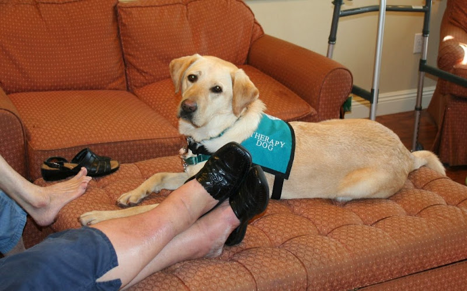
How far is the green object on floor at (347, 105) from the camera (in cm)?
338.3
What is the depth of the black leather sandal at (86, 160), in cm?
217.4
